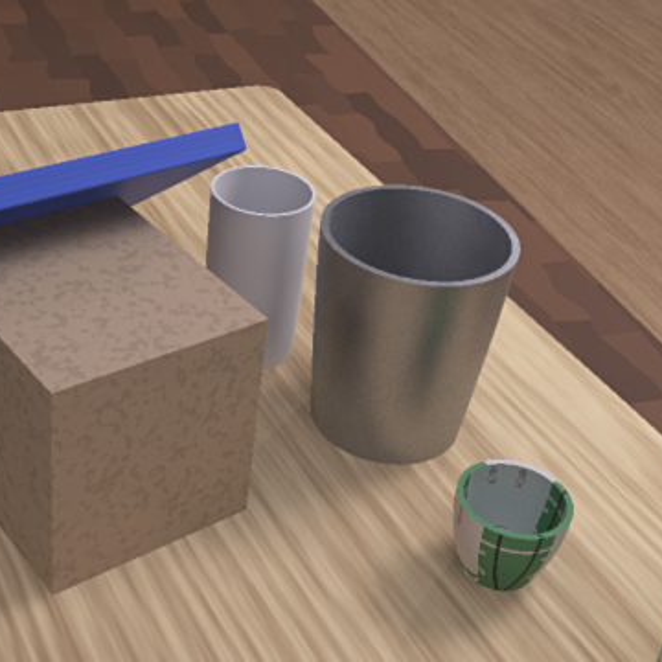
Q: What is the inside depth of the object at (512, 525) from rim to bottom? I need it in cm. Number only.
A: 3
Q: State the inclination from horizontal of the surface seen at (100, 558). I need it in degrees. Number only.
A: 90
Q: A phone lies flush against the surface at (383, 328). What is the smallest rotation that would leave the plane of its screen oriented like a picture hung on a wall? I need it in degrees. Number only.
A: 4
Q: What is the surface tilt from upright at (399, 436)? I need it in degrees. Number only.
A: 5
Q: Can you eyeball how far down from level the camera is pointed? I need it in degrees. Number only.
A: 34
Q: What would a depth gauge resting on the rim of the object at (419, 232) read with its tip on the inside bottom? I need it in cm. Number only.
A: 10
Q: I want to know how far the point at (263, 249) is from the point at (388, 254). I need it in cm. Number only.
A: 6
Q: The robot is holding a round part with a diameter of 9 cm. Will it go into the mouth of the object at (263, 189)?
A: No
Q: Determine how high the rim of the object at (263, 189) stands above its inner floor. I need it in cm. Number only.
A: 8
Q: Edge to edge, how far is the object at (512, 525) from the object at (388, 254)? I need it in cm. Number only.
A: 4
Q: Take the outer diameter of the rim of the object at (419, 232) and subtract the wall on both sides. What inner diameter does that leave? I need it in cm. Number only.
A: 8
